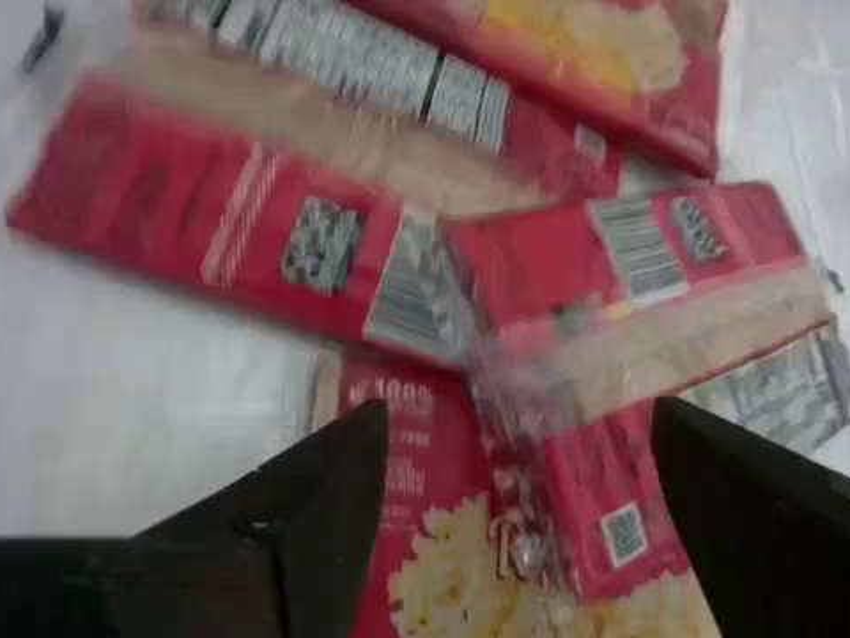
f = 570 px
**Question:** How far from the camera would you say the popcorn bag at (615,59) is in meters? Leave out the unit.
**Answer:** 0.211

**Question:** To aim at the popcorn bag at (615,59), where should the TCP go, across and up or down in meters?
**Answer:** 0.046 right and 0.072 up

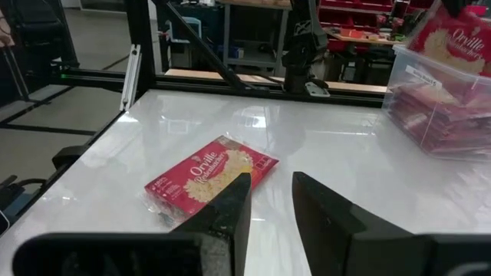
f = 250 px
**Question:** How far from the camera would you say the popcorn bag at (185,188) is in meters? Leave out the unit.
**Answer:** 0.299

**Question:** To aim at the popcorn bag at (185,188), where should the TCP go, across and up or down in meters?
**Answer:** 0.085 left and 0.105 down

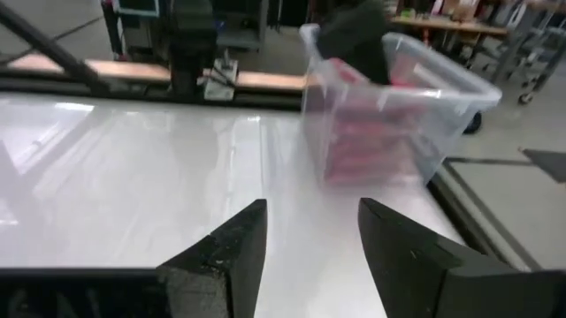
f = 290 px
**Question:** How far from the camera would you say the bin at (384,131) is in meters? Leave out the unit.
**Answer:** 0.314

